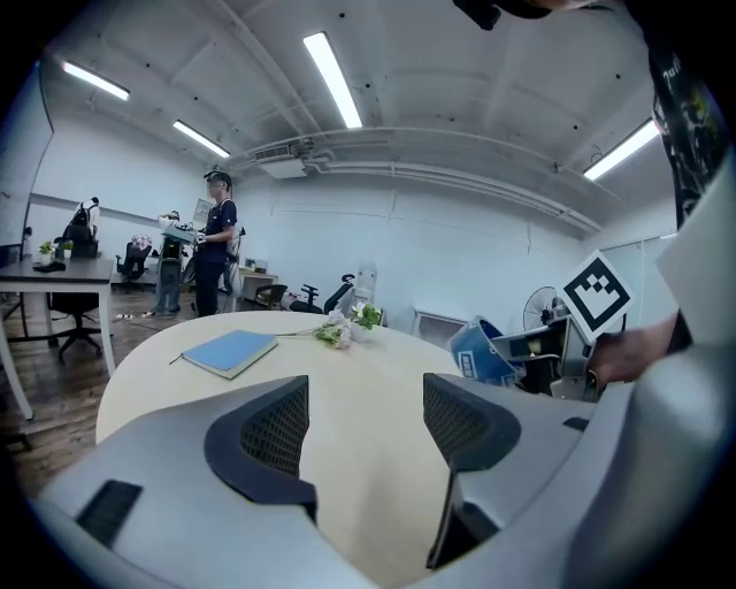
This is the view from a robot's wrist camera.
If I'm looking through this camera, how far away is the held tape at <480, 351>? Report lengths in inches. 6.3 in, roughly.
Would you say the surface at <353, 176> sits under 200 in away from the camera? yes
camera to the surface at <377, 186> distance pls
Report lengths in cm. 295.3 cm from the camera.
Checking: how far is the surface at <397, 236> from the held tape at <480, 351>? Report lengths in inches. Close to 116.3 in.
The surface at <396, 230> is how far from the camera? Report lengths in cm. Around 288.6 cm.
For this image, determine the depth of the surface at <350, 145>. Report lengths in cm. Maybe 252.5 cm.
